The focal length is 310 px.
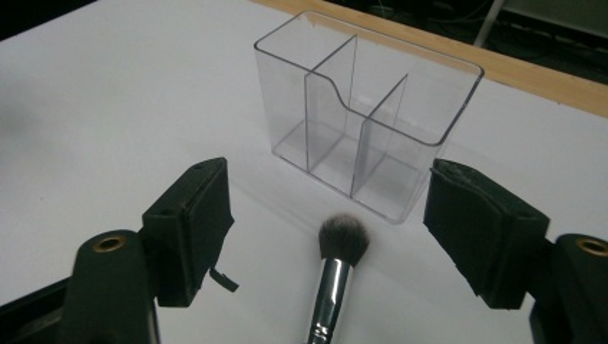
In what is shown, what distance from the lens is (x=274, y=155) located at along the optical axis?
27.3 cm

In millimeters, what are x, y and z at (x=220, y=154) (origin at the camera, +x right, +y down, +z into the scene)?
(-74, -16, 276)

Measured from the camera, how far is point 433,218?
0.320 ft

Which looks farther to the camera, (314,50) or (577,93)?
(577,93)

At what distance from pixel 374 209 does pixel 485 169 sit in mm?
107

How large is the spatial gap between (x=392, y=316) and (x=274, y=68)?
0.562 feet

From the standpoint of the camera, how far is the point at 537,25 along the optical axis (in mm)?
1607

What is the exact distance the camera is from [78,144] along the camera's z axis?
0.286 meters

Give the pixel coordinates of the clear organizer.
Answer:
(366, 108)

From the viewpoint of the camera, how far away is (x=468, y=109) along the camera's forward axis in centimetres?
30.3

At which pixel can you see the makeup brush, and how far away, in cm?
(334, 270), 19.2 cm

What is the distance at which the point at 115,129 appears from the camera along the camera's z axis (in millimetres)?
297

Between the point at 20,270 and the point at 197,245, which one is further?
the point at 20,270

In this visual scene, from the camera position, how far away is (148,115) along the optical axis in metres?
0.308

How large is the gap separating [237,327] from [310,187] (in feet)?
0.373

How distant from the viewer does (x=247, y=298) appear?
20.1 cm

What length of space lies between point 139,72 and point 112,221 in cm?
19.5

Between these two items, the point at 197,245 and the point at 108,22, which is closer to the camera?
the point at 197,245

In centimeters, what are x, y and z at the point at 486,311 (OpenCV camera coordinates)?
(11.4, 8.8, 19.3)
